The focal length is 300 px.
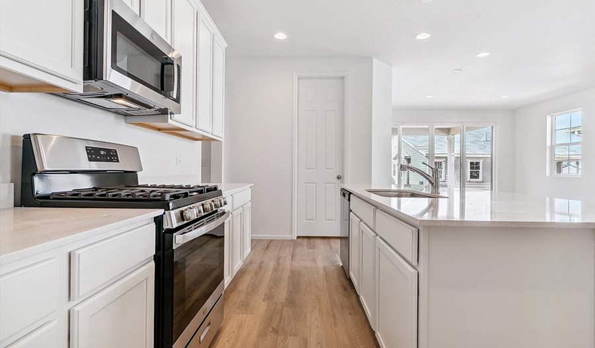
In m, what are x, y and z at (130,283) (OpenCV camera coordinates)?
(-0.53, 0.35, 0.96)

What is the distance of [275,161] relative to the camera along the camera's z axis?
430cm

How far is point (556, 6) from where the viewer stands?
2.84m

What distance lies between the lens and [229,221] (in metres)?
2.34

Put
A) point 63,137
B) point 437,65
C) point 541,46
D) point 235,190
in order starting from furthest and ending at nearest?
1. point 437,65
2. point 541,46
3. point 235,190
4. point 63,137

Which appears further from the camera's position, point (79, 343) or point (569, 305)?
point (569, 305)

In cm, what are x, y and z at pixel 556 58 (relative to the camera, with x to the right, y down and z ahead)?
(353, -158, 412)

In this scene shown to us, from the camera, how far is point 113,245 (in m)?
0.87

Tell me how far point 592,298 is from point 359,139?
3376mm

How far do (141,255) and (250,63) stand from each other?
3786 mm

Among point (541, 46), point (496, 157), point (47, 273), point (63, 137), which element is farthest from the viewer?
point (496, 157)

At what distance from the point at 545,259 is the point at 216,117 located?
2.58m

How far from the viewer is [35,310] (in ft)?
2.09

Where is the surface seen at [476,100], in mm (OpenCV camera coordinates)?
(3927, -1620, 6621)

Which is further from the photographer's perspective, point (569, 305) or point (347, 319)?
point (347, 319)

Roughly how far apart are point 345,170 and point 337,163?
17cm

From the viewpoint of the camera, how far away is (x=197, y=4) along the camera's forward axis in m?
2.34

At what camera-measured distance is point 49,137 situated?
1.27 metres

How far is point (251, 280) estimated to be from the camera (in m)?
2.68

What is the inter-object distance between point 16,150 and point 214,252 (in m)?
0.96

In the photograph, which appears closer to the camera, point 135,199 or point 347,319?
point 135,199

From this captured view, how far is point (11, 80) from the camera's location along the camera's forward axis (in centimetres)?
107

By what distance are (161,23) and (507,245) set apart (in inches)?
83.3
